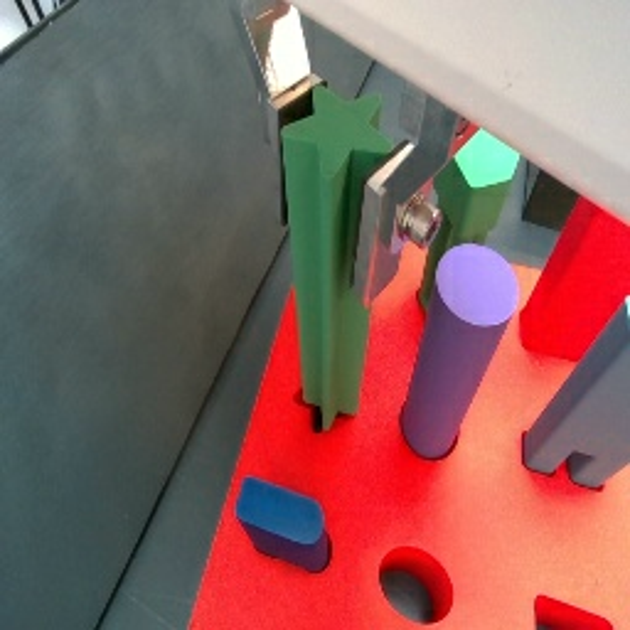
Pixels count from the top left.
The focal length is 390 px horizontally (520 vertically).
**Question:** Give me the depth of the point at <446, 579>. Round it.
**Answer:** 8 inches

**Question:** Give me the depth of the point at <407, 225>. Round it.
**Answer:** 4 inches

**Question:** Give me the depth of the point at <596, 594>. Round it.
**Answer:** 8 inches

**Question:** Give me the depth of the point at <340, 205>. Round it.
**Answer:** 5 inches

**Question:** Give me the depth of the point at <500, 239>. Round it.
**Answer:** 14 inches

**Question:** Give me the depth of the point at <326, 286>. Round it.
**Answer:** 6 inches

